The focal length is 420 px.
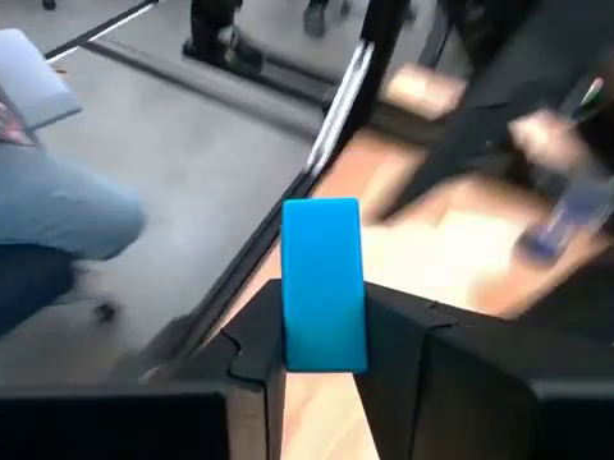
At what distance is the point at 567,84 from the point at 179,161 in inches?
66.05

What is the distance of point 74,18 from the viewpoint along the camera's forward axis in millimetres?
2274

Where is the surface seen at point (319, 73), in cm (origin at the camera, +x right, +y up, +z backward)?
(1.7, 22.7, -60.6)

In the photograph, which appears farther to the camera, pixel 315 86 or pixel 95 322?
pixel 95 322

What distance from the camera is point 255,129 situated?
1836 millimetres

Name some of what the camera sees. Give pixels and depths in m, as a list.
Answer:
- block (322,300): 0.085 m

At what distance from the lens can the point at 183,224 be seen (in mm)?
1466

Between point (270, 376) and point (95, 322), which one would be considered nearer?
point (270, 376)

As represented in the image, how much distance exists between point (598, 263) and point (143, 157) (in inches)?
67.61

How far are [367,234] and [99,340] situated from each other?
1.00m

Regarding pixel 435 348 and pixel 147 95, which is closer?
pixel 435 348

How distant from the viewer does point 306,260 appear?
0.09 m

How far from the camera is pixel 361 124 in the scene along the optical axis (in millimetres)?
568

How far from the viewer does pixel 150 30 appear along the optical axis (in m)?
2.30

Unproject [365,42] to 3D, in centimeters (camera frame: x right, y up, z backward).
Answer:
(6.8, 22.0, -49.4)

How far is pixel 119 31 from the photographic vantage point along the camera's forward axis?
2.25m

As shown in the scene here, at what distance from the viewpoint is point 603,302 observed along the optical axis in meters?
0.11

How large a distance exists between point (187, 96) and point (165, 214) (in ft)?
2.41
